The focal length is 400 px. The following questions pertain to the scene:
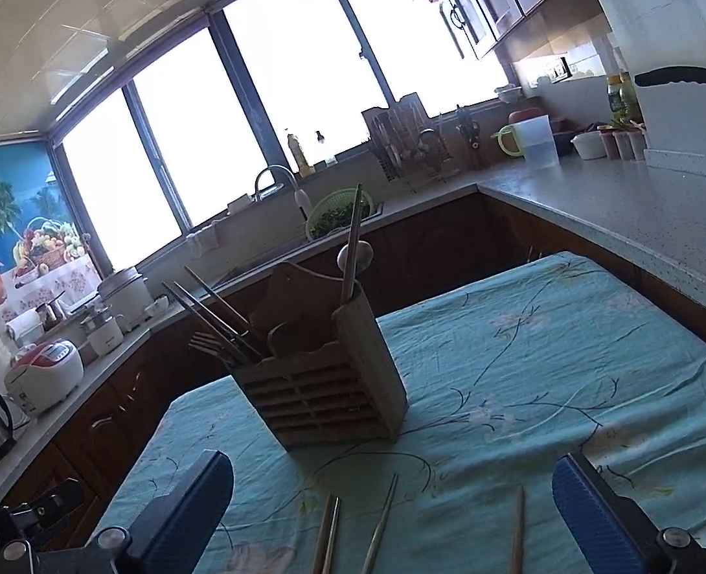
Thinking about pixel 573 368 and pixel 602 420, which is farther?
pixel 573 368

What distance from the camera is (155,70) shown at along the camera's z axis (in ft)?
6.658

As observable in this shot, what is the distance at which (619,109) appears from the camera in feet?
2.843

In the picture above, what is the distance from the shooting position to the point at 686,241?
1.034ft

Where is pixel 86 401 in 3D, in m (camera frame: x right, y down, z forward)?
(-0.903, 0.343, 1.071)

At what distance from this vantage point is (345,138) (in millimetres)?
2206

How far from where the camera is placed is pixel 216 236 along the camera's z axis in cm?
210.5

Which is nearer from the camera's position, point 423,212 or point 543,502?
point 543,502

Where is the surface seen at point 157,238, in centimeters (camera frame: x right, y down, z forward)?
(-126.5, -34.0, 234.1)

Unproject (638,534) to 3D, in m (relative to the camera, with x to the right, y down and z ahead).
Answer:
(0.060, 0.050, 0.055)

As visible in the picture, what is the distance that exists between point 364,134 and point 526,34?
4.073 ft

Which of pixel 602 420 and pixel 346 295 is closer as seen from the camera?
pixel 602 420

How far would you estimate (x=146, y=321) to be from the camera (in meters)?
1.740

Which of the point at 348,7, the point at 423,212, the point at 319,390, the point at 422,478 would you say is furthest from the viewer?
the point at 348,7

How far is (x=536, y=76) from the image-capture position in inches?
57.20

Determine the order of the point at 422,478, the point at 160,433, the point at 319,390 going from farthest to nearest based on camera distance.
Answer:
the point at 160,433 → the point at 319,390 → the point at 422,478

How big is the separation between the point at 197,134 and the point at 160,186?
15.25 inches

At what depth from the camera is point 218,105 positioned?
84.64 inches

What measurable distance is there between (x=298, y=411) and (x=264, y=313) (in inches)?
4.13

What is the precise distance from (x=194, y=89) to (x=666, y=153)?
239.9cm

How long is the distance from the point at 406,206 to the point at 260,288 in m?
0.651

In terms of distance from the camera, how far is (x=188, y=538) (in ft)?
0.254

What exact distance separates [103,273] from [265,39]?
5.803ft
